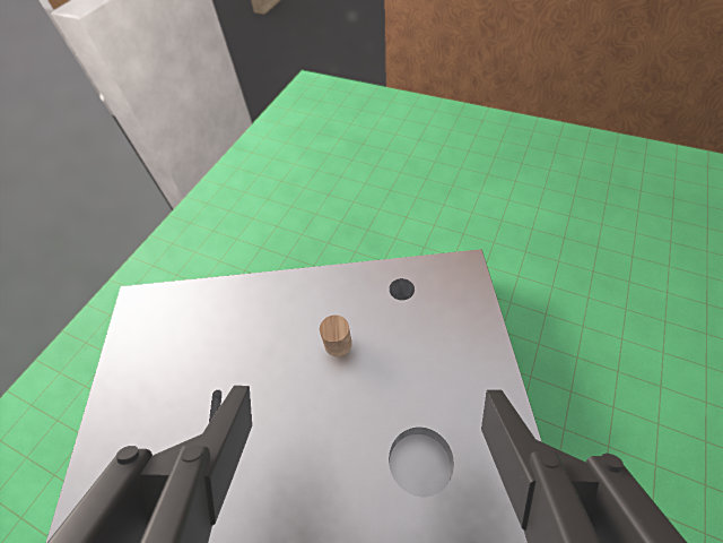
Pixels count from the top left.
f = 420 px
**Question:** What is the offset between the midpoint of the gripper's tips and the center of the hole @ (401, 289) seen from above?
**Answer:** 7 centimeters

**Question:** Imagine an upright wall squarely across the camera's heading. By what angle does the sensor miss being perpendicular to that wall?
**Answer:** 35°

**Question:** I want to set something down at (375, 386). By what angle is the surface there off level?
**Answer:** 0°

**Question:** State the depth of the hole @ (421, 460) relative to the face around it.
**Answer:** 1 centimeter

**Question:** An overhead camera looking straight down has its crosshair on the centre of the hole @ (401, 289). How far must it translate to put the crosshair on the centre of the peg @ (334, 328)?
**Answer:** 4 centimeters

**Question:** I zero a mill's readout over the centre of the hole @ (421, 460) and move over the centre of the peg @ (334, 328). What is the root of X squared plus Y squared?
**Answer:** 6 centimeters

